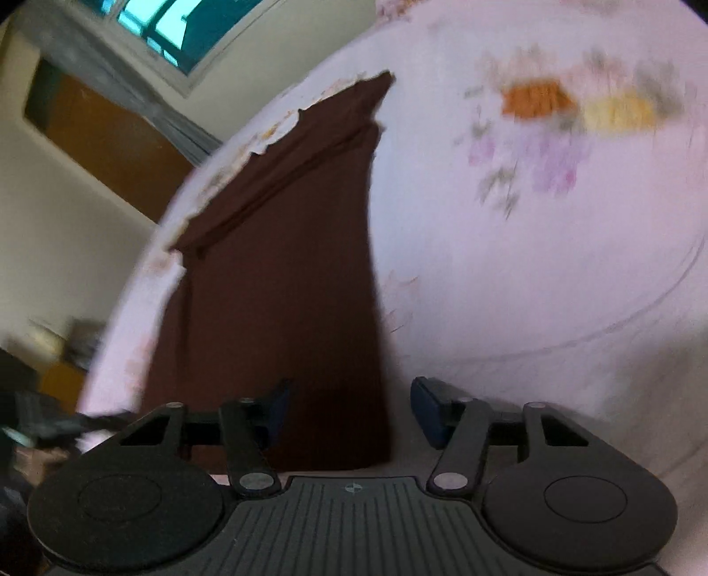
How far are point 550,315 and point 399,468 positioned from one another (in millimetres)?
83

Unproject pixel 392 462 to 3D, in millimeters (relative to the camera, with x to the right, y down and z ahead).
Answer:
(14, 58, 111)

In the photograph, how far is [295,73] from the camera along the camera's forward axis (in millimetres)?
1546

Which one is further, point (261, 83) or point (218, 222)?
point (261, 83)

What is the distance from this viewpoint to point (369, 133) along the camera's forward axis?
286 mm

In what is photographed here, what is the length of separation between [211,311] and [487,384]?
278 mm

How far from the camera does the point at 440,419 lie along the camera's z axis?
8.6 cm

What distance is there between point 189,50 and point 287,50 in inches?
26.09

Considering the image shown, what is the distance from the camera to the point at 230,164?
0.759m

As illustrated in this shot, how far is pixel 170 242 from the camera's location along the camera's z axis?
75.3cm

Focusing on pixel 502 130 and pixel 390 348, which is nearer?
pixel 390 348

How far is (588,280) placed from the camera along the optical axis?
0.358ft

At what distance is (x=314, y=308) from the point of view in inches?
8.01

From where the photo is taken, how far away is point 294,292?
227 mm

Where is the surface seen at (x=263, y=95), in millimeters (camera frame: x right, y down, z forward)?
(-560, -1282, 1650)

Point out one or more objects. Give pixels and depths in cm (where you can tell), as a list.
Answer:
- brown door [110,137]: 170.8 cm
- window [176,31]

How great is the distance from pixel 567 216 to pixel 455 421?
0.366 ft

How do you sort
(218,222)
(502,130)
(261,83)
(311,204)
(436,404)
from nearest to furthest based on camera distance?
1. (436,404)
2. (502,130)
3. (311,204)
4. (218,222)
5. (261,83)
